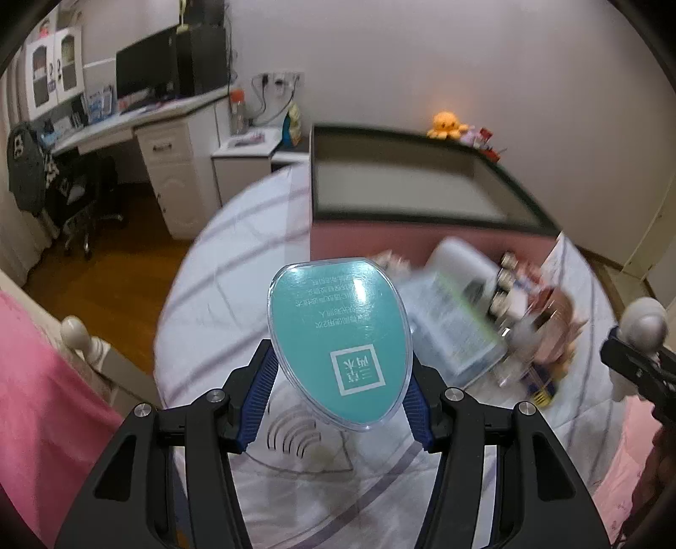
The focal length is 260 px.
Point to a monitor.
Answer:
(148, 68)

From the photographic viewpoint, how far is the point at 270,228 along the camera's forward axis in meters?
0.252

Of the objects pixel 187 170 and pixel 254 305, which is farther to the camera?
pixel 187 170

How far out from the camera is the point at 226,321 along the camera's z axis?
0.179 m

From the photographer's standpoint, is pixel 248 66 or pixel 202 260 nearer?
pixel 202 260

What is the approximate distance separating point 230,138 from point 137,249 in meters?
0.827

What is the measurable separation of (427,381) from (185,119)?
114.1 centimetres

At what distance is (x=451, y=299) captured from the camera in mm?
170

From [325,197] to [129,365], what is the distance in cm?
60.2

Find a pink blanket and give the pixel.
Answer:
[42,401]

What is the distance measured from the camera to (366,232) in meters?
0.200

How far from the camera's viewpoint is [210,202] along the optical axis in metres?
1.157

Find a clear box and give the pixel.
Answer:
(456, 313)

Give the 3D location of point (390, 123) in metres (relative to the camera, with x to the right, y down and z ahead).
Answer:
(0.315, -0.835, 1.206)

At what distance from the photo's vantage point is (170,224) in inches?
47.19

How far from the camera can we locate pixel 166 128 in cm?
78.6

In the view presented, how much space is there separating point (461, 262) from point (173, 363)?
0.745 ft

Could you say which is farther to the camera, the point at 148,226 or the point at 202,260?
the point at 148,226

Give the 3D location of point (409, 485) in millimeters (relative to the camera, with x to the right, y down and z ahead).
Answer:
(45, 122, 111)

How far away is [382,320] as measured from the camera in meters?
0.094
